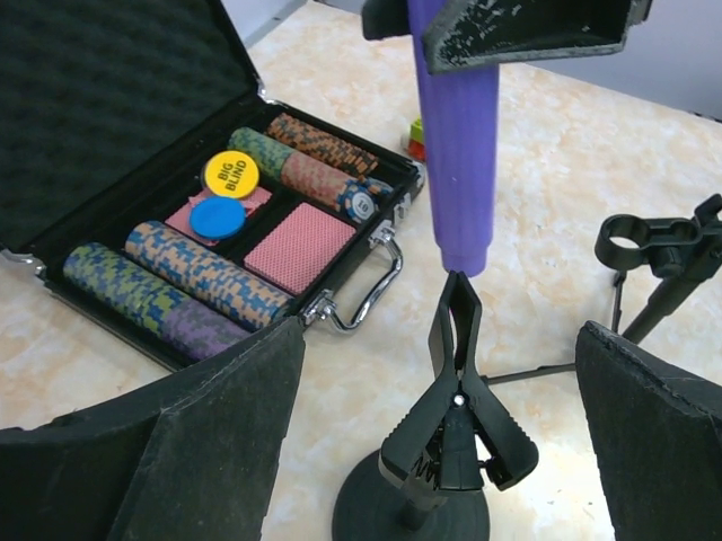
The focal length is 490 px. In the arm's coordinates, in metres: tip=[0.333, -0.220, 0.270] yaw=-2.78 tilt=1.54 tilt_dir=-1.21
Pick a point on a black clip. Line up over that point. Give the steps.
Black clip: at (457, 411)
Going straight down, the gripper lands at: (430, 370)
Offset right in the picture ≈ 0.009 m
Offset up in the picture ≈ -0.013 m
Picture right, in the arm's axes = (cos(yaw), sin(yaw)) = (cos(-2.78), sin(-2.78)) = (-0.935, -0.354)
Picture up, in the arm's axes = (-sin(yaw), cos(yaw)) = (0.354, -0.935)
Move = offset right · picture right + offset up · picture up = 0.009 · (-0.935, -0.354) + (-0.013) · (0.354, -0.935) = (-0.013, 0.009) m
Target = tip + move = (0.333, -0.220) + (-0.013, 0.009) = (0.320, -0.211) m
Distance to move = √((-0.013)² + 0.009²) = 0.016 m
Lined up already (within 0.02 m)? 0.016 < 0.02, so yes
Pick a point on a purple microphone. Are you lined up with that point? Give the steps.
Purple microphone: at (457, 95)
Going straight down, the gripper lands at: (430, 370)
Offset right in the picture ≈ 0.008 m
Offset up in the picture ≈ 0.091 m
Picture right, in the arm's axes = (cos(yaw), sin(yaw)) = (cos(-2.78), sin(-2.78)) = (-0.935, -0.354)
Picture up, in the arm's axes = (-sin(yaw), cos(yaw)) = (0.354, -0.935)
Move = offset right · picture right + offset up · picture up = 0.008 · (-0.935, -0.354) + 0.091 · (0.354, -0.935) = (0.025, -0.088) m
Target = tip + move = (0.333, -0.220) + (0.025, -0.088) = (0.358, -0.308) m
Distance to move = √(0.025² + (-0.088)²) = 0.091 m
Lined up (within 0.02 m)? 0.091 ≥ 0.02, so no
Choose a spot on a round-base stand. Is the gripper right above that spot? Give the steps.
Round-base stand: at (371, 500)
Going straight down, the gripper lands at: (430, 370)
Offset right in the picture ≈ -0.032 m
Offset up in the picture ≈ 0.007 m (measured parallel to the ground, though from here the point appears below the landing spot)
Picture right, in the arm's axes = (cos(yaw), sin(yaw)) = (cos(-2.78), sin(-2.78)) = (-0.935, -0.354)
Picture up, in the arm's axes = (-sin(yaw), cos(yaw)) = (0.354, -0.935)
Move = offset right · picture right + offset up · picture up = -0.032 · (-0.935, -0.354) + 0.007 · (0.354, -0.935) = (0.032, 0.005) m
Target = tip + move = (0.333, -0.220) + (0.032, 0.005) = (0.365, -0.215) m
Distance to move = √(0.032² + 0.005²) = 0.032 m
Lined up (within 0.02 m)? 0.032 ≥ 0.02, so no
